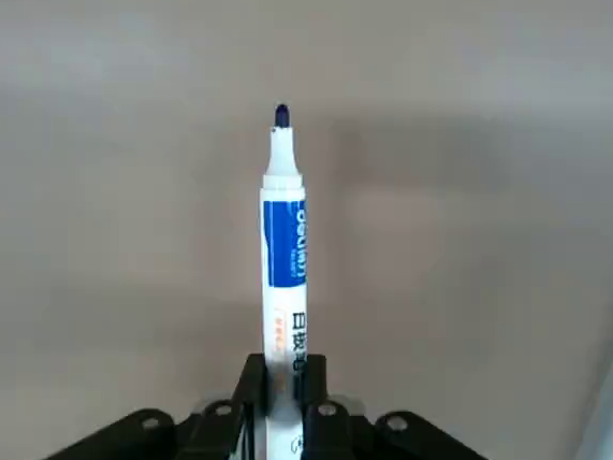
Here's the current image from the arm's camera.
Input: What's farther from the viewpoint: the spot at pixel (387, 321) or the marker at (283, 236)?
Output: spot at pixel (387, 321)
Input: Which sits closer to the camera, the spot at pixel (406, 389) or the spot at pixel (331, 38), in this frame?
Output: spot at pixel (331, 38)
Input: Distance, the marker at (283, 236) to the spot at pixel (331, 38)? In cm, please. Roughly is fine. Number only.
Output: 10
Input: How far does the camera sit from the spot at pixel (220, 217)? In cm, please. Roughly is fine. Number only.
Output: 20
Input: What's the distance to the spot at pixel (353, 206) from the camera position? In cm, please. Roughly is fine. Number only.
Output: 20
Input: What's the depth to the spot at pixel (126, 201)? In cm, please. Roughly is fine. Number only.
Output: 19
Input: Kindly provide the distance between the spot at pixel (436, 124) and the spot at pixel (406, 389). In cm, please. Roughly is fine. Number only.
Output: 14
Input: Depth to the spot at pixel (436, 124), please. In cm, please. Roughly is fine. Number only.
Output: 19
